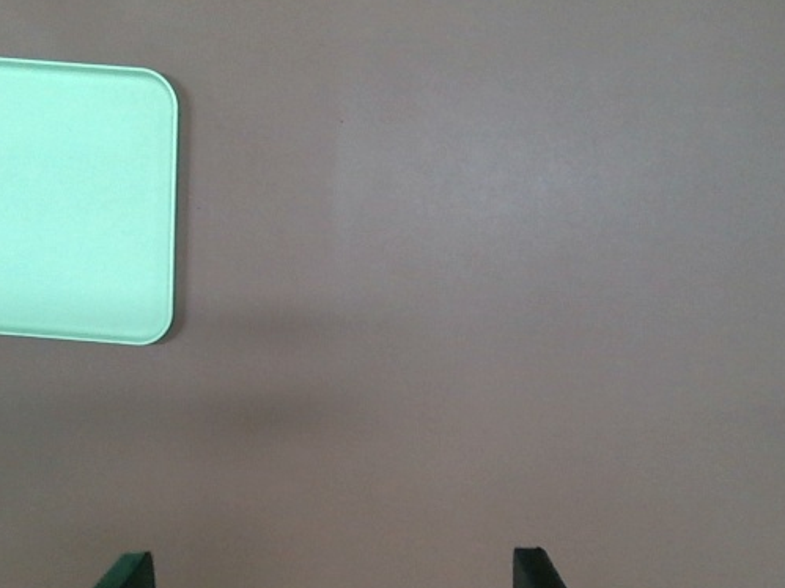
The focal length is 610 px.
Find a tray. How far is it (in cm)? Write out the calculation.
Location: (22, 173)
Opposite edges: (8, 334), (29, 61)
Size in pixels = sqrt((29 - 8)^2 + (334 - 61)^2) = 274 px
True size ≈ 26.7 cm
Depth = focal length * true size / size in pixels = 610 * 26.7 / 274 = 59.4 cm
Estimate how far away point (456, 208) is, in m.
0.59
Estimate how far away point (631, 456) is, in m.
0.63
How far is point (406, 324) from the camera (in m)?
0.61
